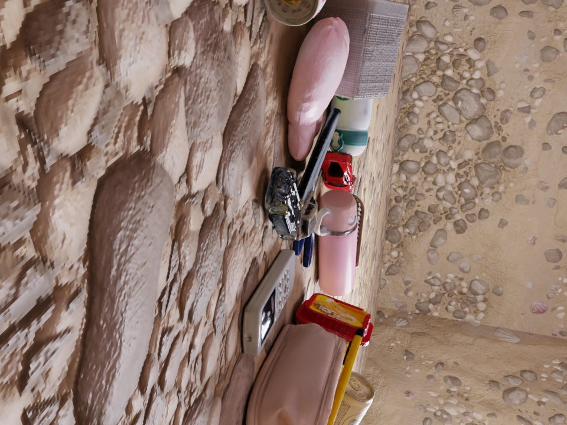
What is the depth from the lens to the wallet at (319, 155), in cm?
66.9
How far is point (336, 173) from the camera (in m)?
0.842
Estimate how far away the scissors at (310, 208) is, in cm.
77.8
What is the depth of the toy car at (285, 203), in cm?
57.3
